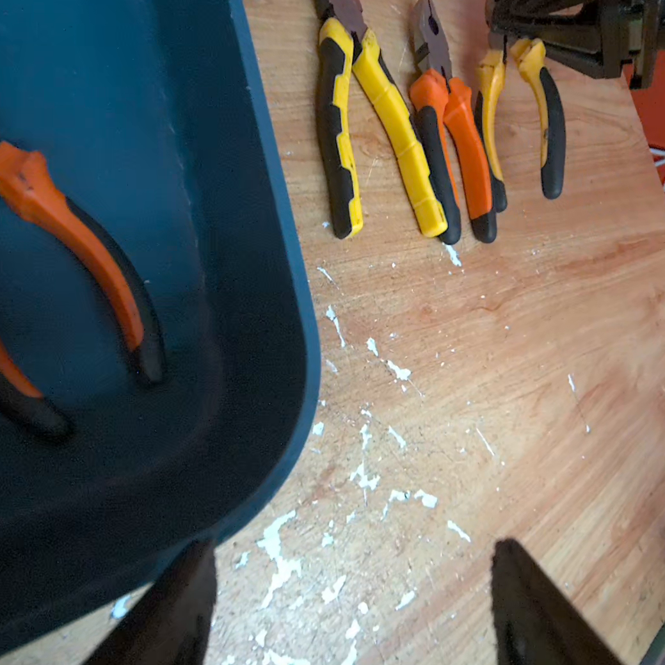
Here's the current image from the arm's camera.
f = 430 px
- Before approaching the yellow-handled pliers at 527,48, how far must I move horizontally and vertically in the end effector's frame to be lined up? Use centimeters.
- 12.8 centimeters right / 11.0 centimeters up.
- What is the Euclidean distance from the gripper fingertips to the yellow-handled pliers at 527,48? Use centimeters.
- Roughly 33.2 centimeters.
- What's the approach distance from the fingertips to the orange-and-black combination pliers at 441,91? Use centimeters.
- Roughly 25.0 centimeters.
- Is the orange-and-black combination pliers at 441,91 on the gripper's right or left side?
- Right.
